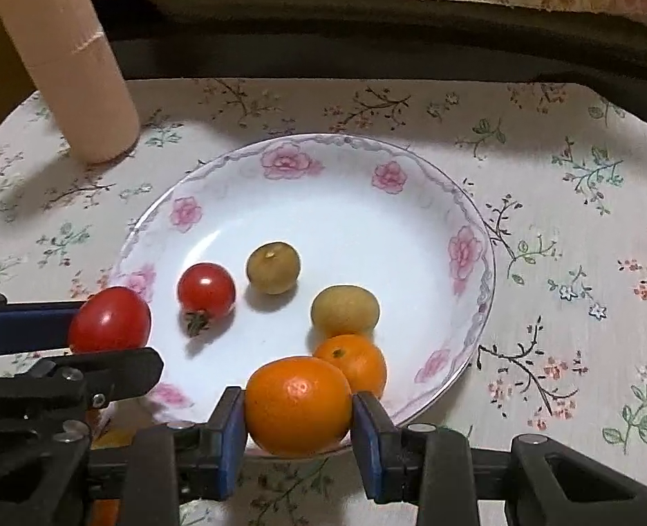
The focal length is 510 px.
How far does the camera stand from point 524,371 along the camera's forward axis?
21.3 centimetres

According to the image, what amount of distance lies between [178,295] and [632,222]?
243 millimetres

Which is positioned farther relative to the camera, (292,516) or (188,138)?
(188,138)

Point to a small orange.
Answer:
(354, 363)

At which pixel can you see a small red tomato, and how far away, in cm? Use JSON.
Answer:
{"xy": [207, 288], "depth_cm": 22.9}

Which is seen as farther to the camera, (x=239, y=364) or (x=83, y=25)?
(x=83, y=25)

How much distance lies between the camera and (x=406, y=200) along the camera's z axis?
0.856 ft

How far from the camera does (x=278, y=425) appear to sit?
0.430 feet

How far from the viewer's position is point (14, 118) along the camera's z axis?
0.410 m

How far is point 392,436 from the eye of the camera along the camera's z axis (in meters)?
0.109

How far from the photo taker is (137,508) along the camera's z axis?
6.4cm

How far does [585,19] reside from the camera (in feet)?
0.875

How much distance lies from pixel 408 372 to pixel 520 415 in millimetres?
52

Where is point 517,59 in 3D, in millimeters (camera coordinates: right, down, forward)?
(120, -125, 285)

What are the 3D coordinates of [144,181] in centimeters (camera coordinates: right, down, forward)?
(-12.0, -5.5, 33.0)

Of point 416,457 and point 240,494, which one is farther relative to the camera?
point 240,494

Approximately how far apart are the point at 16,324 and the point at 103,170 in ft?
0.697

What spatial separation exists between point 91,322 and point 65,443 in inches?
3.64

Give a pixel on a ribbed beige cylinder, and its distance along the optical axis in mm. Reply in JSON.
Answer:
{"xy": [55, 38], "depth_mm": 264}

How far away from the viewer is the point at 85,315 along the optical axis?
170 millimetres
